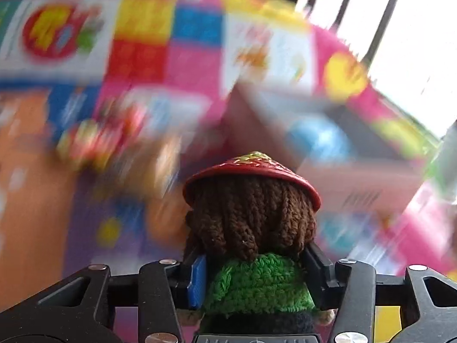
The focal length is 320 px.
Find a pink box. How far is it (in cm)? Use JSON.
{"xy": [378, 181], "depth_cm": 32.3}
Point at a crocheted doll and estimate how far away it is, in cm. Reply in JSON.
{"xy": [251, 219], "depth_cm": 13.0}
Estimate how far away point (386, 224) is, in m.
0.358
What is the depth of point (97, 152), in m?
0.276
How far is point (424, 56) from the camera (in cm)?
228.5
